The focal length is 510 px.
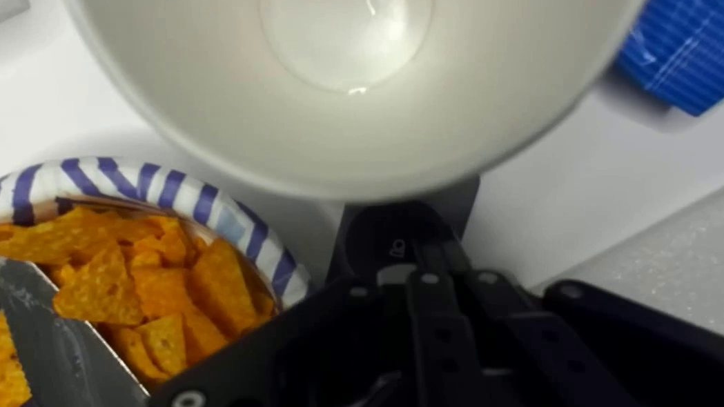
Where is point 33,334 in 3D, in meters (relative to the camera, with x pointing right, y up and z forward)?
(-0.119, -0.048, 0.177)

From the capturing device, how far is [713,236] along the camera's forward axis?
19.8 centimetres

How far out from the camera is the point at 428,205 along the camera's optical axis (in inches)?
7.57

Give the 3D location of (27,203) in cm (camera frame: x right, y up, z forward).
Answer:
(-10.7, 0.0, 15.7)

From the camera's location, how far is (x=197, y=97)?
0.091m

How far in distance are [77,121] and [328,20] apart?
10.1 centimetres

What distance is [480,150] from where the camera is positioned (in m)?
0.082

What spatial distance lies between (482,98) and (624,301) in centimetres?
5.9

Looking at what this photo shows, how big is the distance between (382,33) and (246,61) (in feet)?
0.185

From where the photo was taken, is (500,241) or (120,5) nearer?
(120,5)

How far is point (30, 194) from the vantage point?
0.511 feet

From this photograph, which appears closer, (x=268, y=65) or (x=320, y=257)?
(x=268, y=65)

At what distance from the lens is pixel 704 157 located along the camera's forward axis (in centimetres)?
19.8

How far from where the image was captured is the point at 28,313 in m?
0.176

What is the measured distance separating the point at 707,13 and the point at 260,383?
169 millimetres

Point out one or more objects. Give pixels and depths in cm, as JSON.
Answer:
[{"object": "paper cup", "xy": [346, 145], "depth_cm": 10.8}]

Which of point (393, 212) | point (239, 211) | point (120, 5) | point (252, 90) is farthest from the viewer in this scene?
point (393, 212)

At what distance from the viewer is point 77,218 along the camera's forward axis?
0.507ft
